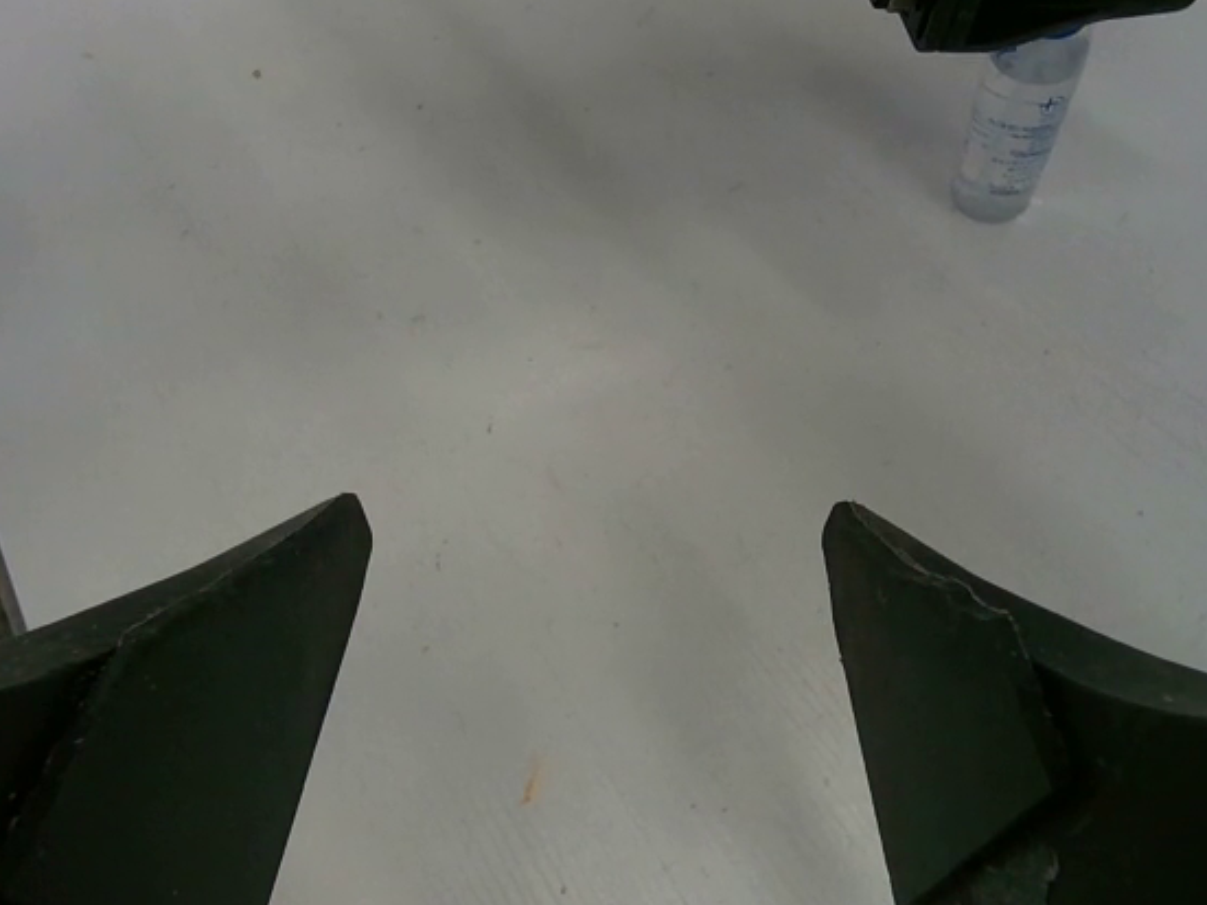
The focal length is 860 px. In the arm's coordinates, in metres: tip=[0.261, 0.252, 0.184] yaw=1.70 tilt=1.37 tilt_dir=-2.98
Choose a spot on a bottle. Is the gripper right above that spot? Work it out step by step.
Bottle: pixel (1030, 79)
Where the gripper would land: (686, 693)
Error right in the image ≈ 0.128 m
Error up in the image ≈ 0.181 m
Image right, in the arm's axes = (cos(yaw), sin(yaw)) = (cos(1.70), sin(1.70)) = (-0.129, 0.992)
Image up, in the arm's axes = (-sin(yaw), cos(yaw)) = (-0.992, -0.129)
Move = error right × image right + error up × image up = 0.128 × (-0.129, 0.992) + 0.181 × (-0.992, -0.129) = (-0.196, 0.104) m
Target = tip + move = (0.261, 0.252) + (-0.196, 0.104) = (0.065, 0.356) m
Length of the move = √((-0.196)² + 0.104²) = 0.222 m
Lined up (within 0.02 m)? 0.222 ≥ 0.02, so no
